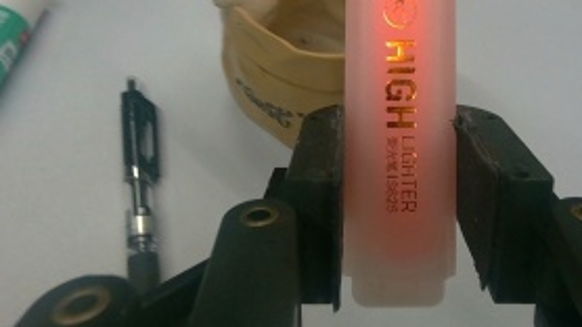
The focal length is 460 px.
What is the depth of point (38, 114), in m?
0.23
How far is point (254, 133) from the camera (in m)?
0.23
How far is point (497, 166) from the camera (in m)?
0.07
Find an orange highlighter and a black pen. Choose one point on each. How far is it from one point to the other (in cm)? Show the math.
Orange highlighter: pixel (398, 260), depth ≈ 9.0 cm
Black pen: pixel (137, 107), depth ≈ 22.0 cm
Offset in the image plane ≈ 12.0 cm
Depth offset = 22.0 - 9.0 = 13.0 cm
Straight-line distance = sqrt(offset in the image plane^2 + depth offset^2) = sqrt(12.0^2 + 13.0^2) = 17.7 cm
